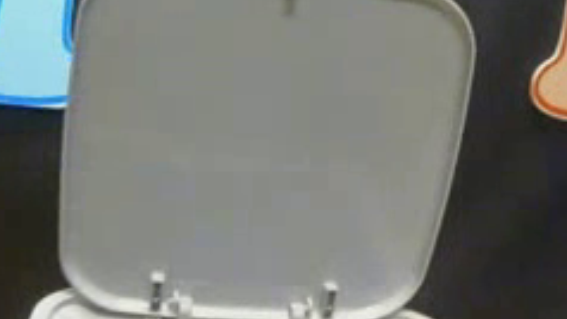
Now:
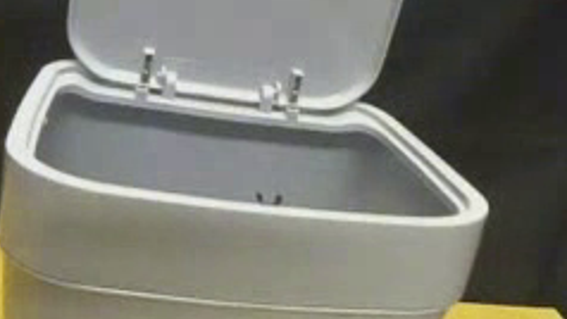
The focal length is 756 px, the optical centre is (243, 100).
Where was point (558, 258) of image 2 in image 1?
out of view
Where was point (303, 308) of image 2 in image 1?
out of view
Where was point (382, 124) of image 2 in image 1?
out of view
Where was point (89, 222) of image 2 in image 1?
out of view
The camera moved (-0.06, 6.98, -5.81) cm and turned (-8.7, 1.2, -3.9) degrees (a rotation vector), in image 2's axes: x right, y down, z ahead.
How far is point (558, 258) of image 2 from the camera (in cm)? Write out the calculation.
Same point in image 1: out of view, so can't triangulate
Estimated depth ≈ 78.8 cm
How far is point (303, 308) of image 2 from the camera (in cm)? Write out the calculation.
Same point in image 1: out of view, so can't triangulate
Estimated depth ≈ 28.3 cm
